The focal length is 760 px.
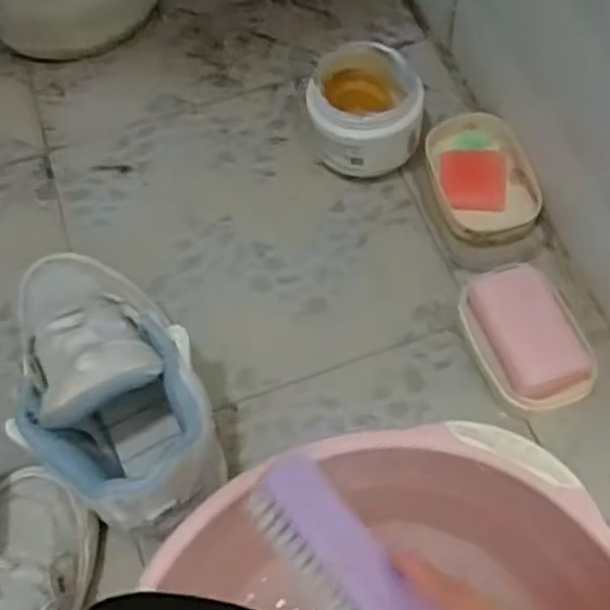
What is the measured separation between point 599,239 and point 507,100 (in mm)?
157

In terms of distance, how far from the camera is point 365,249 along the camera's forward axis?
668mm

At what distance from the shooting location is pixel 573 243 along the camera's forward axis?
627mm

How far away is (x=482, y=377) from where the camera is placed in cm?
60.4

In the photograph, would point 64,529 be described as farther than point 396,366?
No

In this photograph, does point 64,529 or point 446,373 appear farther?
point 446,373

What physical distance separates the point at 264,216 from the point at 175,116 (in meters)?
0.147

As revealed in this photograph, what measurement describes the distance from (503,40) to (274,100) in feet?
0.767

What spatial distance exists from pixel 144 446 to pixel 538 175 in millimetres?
392

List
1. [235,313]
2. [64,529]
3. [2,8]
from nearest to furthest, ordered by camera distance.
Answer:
[64,529], [235,313], [2,8]

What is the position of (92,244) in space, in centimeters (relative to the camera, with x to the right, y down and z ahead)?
(-18.8, -5.3, 68.1)

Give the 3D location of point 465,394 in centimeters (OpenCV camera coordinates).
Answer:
(12.7, 7.1, 60.3)

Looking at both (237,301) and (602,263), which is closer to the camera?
(602,263)

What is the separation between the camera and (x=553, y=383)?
1.847 feet

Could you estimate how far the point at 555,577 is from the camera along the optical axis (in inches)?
18.27

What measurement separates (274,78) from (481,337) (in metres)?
0.346

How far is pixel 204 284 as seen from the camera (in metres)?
0.660

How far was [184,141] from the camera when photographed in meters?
0.730

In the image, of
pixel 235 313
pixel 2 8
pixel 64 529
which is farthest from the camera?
pixel 2 8

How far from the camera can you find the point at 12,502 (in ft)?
1.757

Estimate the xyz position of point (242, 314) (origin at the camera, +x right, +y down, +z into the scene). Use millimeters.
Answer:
(-52, 8, 645)

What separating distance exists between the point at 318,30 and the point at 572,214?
33.9cm

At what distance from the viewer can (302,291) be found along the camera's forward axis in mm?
652
